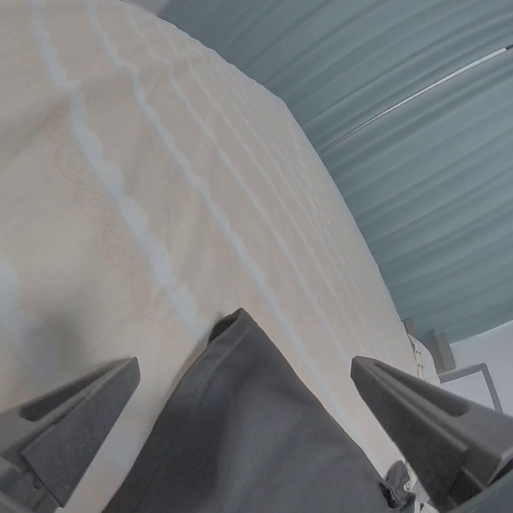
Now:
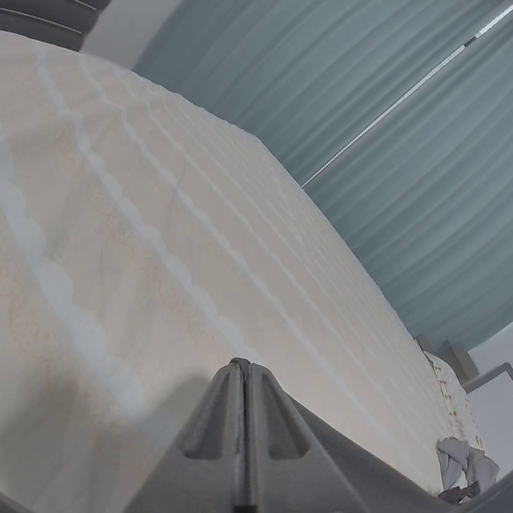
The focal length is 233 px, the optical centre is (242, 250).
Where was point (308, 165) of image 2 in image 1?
[329, 133]
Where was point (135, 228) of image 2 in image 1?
[188, 178]
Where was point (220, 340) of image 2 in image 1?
[250, 278]
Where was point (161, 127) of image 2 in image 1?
[201, 84]
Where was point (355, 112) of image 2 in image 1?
[384, 90]
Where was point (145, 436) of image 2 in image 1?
[197, 340]
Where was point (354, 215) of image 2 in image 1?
[366, 192]
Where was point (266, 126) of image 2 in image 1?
[292, 89]
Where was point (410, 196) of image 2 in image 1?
[424, 183]
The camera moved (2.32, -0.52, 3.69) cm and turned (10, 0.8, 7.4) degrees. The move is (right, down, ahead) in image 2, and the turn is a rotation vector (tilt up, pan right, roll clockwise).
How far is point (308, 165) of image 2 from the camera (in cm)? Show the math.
Match in image 1: (329, 133)
Lens distortion: too large to triangulate
Estimated depth ≈ 125.2 cm
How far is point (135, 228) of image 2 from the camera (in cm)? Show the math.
Match in image 1: (188, 178)
Lens distortion: too large to triangulate
Estimated depth ≈ 15.7 cm
